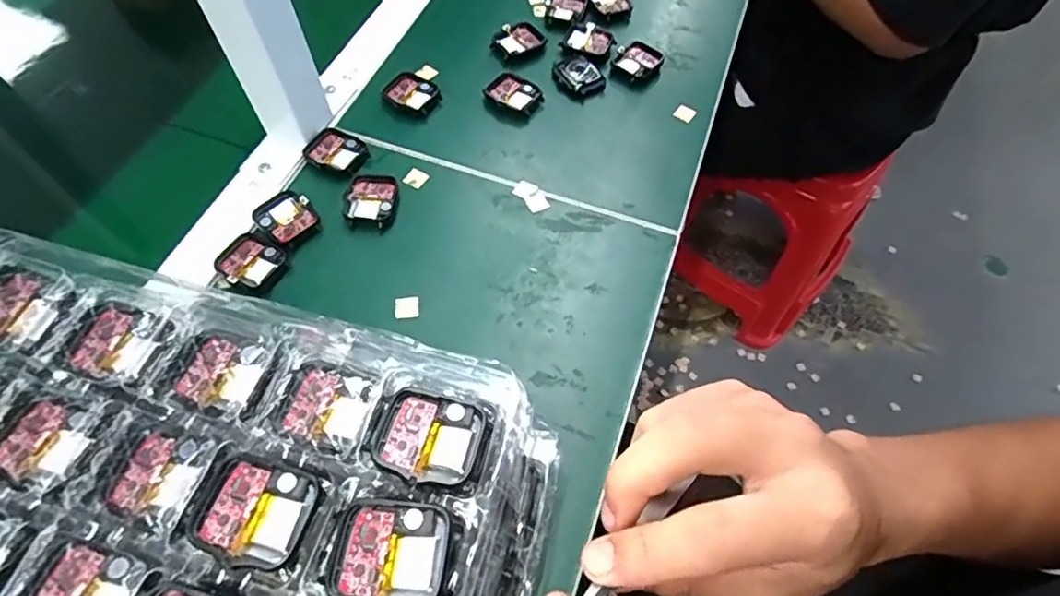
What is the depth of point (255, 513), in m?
0.222
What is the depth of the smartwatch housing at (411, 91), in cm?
49.0
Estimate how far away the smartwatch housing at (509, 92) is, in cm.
49.3
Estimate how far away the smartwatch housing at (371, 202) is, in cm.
43.2
